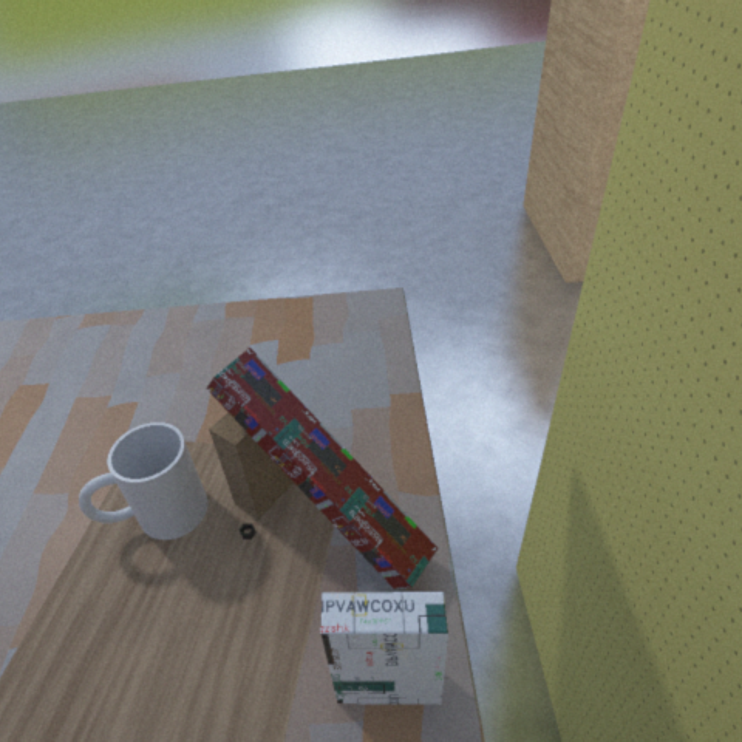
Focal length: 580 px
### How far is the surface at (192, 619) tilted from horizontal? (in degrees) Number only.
0

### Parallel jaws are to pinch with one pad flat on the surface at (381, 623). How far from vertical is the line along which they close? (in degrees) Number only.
1

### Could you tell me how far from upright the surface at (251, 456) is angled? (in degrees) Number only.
0

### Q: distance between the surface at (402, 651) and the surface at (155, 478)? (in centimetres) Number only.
23.5

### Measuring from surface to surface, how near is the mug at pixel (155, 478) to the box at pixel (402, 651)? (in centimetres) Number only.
18.1

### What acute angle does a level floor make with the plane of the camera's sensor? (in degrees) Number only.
48

